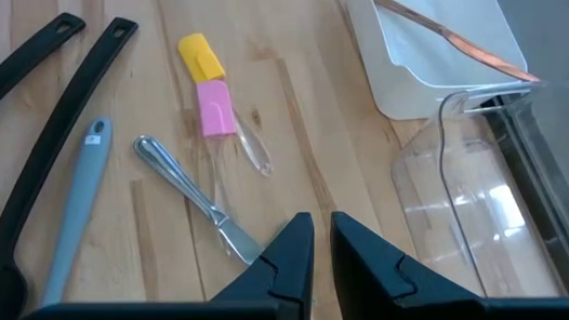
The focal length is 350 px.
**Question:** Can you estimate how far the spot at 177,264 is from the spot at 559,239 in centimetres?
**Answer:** 39.0

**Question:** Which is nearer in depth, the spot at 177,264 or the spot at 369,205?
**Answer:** spot at 177,264

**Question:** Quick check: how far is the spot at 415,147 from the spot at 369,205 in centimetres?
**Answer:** 9.2

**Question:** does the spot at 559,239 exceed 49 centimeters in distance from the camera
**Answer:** no

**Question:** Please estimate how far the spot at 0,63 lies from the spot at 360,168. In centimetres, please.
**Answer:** 35.8

